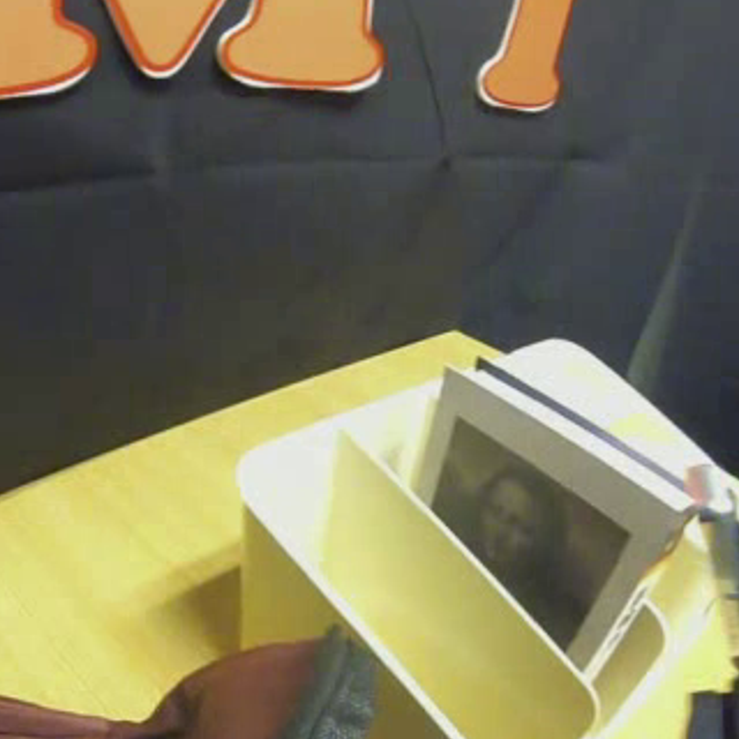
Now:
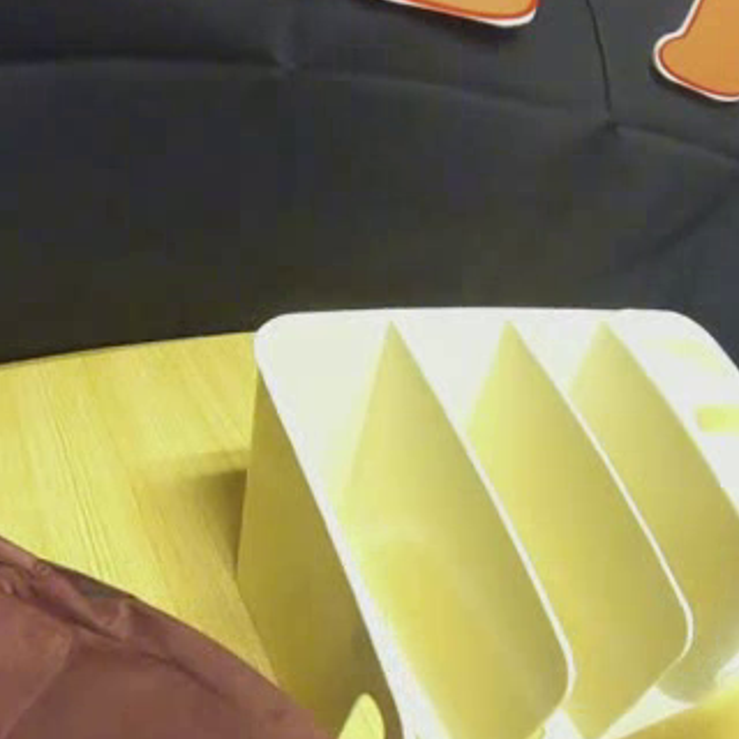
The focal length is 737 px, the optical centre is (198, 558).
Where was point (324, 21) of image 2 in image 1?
[195, 117]
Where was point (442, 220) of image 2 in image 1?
[308, 290]
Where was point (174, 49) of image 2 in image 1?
[55, 174]
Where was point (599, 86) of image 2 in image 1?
[435, 127]
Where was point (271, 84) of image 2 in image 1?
[147, 194]
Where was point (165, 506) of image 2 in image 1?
[148, 642]
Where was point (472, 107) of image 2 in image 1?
[326, 178]
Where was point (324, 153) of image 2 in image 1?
[200, 253]
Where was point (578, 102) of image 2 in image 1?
[419, 148]
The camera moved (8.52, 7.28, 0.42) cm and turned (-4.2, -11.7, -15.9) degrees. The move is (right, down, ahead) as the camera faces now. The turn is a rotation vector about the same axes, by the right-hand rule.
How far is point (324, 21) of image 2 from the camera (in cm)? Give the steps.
Same point in image 1: (195, 117)
Lens distortion: too large to triangulate
Depth: about 36.7 cm
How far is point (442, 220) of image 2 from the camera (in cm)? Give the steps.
Same point in image 1: (308, 290)
Lens distortion: too large to triangulate
Depth: about 56.8 cm
